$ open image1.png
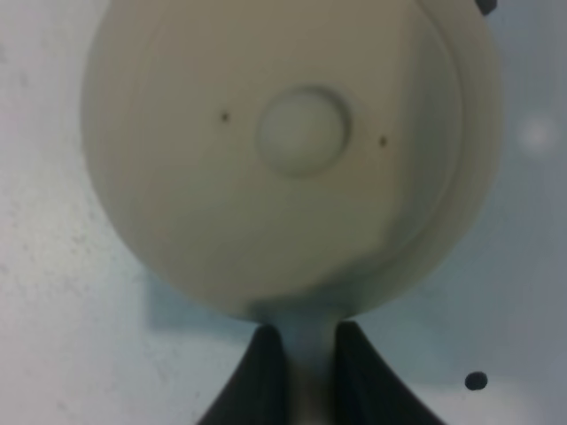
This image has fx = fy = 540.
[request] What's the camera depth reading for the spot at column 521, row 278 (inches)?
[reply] The depth is 7.2 inches.
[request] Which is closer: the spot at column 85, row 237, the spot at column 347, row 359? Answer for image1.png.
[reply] The spot at column 347, row 359, I think.
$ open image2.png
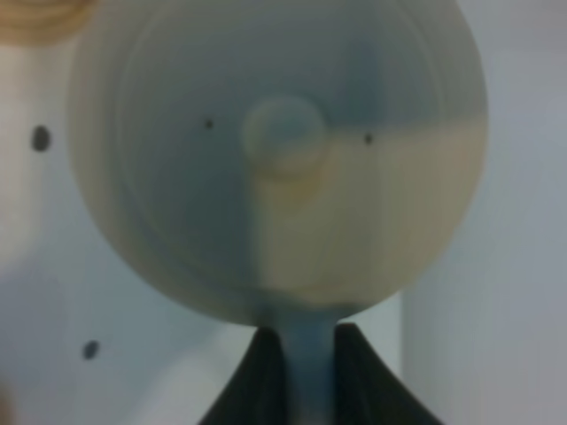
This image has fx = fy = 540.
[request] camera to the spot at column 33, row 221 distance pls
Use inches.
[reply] That's 7.8 inches.
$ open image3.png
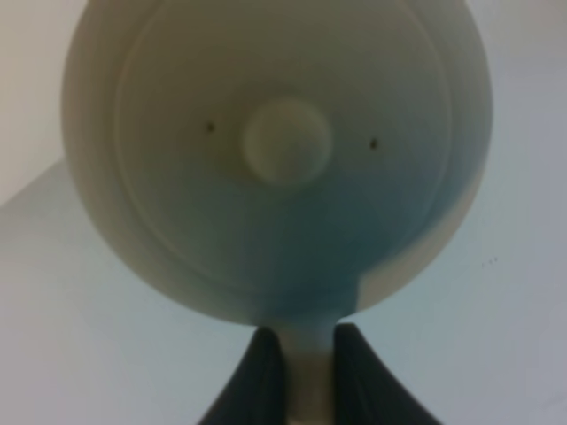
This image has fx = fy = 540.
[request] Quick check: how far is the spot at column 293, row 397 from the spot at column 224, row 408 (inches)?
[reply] Just about 1.1 inches.
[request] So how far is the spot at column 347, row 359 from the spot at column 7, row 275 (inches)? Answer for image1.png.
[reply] Straight line: 4.6 inches.
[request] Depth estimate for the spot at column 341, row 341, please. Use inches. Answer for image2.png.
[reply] Its depth is about 4.2 inches.
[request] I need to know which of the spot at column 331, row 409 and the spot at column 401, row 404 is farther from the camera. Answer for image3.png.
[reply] That would be the spot at column 331, row 409.
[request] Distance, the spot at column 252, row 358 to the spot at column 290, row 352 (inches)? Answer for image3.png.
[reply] Roughly 0.4 inches.
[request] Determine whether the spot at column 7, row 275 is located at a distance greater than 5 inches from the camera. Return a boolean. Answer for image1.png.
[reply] true
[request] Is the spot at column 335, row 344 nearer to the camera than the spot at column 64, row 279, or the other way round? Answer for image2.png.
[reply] The spot at column 335, row 344 is in front.
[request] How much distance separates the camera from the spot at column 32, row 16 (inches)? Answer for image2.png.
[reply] It's about 7.2 inches away.
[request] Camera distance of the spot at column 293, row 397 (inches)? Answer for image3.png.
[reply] Somewhere near 4.3 inches.
